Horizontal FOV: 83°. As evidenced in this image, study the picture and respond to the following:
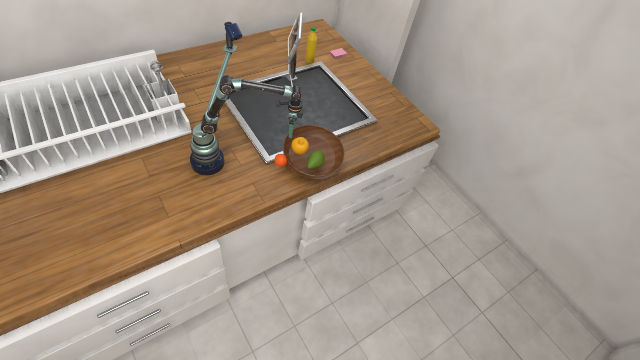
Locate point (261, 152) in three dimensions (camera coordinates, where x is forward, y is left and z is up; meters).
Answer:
(2.043, 0.328, 0.154)

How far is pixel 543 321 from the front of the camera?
2609 mm

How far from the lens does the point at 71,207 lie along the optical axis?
5.660ft

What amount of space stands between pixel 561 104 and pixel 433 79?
102.9cm

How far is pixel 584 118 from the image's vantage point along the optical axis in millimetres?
2177

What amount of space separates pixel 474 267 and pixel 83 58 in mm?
3145

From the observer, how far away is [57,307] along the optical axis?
149.7cm

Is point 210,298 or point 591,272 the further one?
point 591,272

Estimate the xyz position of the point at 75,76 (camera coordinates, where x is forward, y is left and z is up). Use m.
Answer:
(1.996, 1.340, 0.567)

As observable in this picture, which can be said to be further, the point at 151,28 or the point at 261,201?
the point at 151,28

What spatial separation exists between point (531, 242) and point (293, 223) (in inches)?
74.84

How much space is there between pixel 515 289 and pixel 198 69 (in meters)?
2.78

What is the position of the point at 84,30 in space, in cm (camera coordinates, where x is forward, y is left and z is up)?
(228.6, 147.8, 93.8)

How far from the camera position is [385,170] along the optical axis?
7.267 ft

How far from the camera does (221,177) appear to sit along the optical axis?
1.94 meters

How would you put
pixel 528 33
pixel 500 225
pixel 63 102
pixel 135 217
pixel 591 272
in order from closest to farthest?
1. pixel 135 217
2. pixel 63 102
3. pixel 528 33
4. pixel 591 272
5. pixel 500 225

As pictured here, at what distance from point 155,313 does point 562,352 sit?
8.620ft

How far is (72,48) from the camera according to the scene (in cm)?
232.3

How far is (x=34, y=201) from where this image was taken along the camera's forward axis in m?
1.72

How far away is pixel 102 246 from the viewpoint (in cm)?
163.0

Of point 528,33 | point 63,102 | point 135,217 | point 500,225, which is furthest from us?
point 500,225

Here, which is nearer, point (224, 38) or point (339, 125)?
point (339, 125)

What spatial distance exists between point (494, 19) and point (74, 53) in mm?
2755
